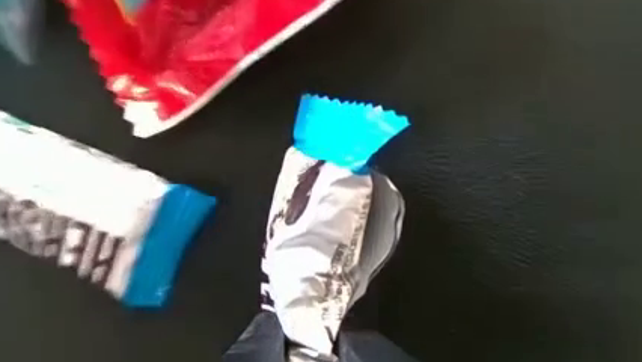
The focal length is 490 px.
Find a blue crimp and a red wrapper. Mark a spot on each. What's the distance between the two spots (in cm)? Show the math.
Blue crimp: pixel (347, 130), depth ≈ 9.8 cm
Red wrapper: pixel (198, 32), depth ≈ 10.0 cm
Offset in the image plane ≈ 3.7 cm
Depth offset = 10.0 − 9.8 = 0.2 cm
Total distance = √(offset in the image plane² + depth offset²) = √(3.7² + 0.2²) = 3.7 cm
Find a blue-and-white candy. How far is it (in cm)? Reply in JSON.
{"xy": [326, 237], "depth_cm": 9.5}
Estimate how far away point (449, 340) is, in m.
0.121
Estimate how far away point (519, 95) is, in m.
0.108
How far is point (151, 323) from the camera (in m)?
0.126
